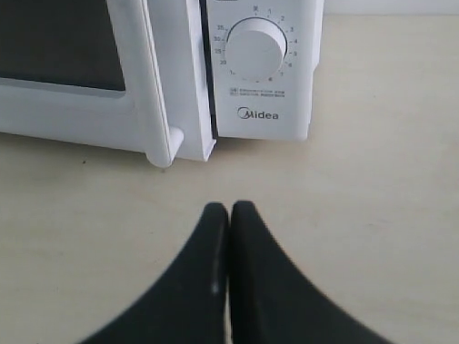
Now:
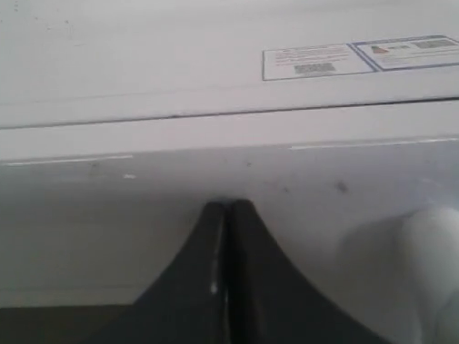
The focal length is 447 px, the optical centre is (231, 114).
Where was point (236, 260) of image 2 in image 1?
on the gripper
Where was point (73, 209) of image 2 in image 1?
out of view
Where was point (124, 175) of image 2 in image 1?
out of view
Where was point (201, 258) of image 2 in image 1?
on the gripper
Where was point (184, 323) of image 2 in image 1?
on the gripper
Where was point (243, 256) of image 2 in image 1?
on the gripper
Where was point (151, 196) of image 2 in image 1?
out of view
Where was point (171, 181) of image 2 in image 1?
out of view
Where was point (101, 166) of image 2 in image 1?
out of view
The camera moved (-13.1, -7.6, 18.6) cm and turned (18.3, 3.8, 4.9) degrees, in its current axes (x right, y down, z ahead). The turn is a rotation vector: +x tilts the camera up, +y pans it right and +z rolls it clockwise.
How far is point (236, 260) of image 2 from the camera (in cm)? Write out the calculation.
Same point in image 1: it moves with the camera, so can't triangulate
Estimated depth: about 9.4 cm
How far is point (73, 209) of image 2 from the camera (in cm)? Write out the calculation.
Same point in image 1: out of view, so can't triangulate
Estimated depth: about 12.6 cm
